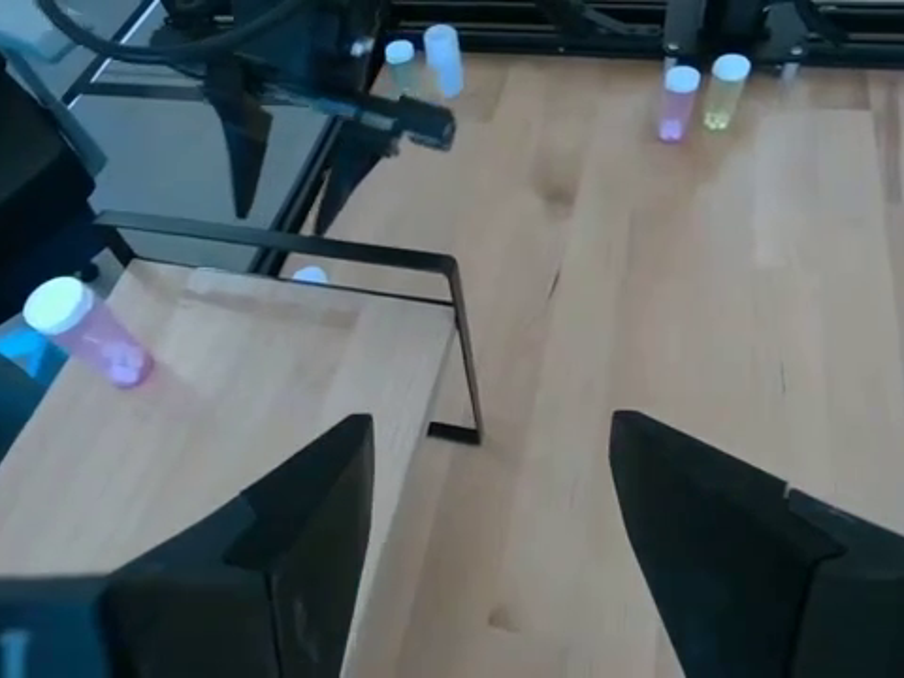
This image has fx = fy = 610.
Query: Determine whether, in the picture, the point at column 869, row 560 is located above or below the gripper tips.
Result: Below.
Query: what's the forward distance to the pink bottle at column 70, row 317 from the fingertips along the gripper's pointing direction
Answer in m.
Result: 0.147 metres.
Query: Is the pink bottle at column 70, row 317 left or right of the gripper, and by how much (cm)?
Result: Left by 17.1 centimetres.
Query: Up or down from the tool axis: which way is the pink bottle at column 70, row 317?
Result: Down.
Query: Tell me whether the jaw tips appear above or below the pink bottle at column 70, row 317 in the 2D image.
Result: Below.
